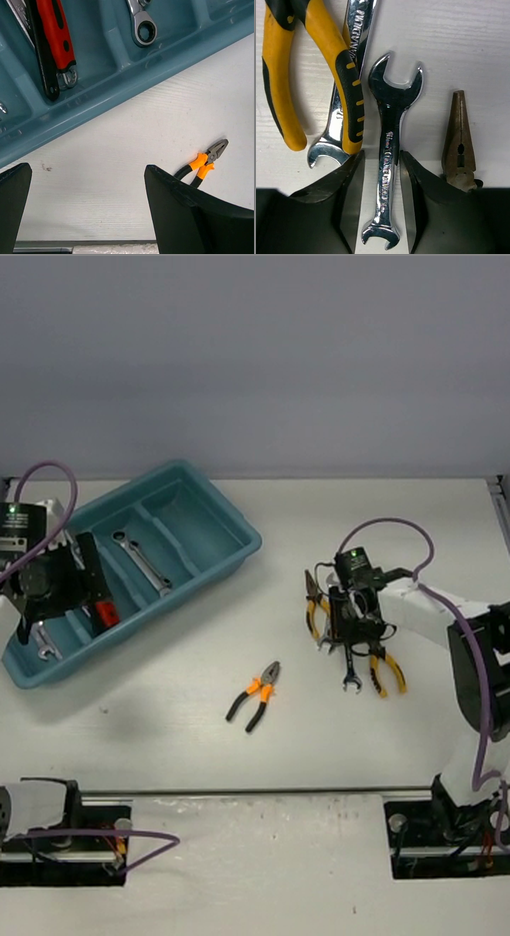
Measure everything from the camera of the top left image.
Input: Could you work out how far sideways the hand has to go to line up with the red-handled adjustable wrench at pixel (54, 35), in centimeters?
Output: Just about 4.3 centimeters left.
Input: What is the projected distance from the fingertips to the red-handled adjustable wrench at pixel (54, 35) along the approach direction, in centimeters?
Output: 18.0 centimeters from the fingertips.
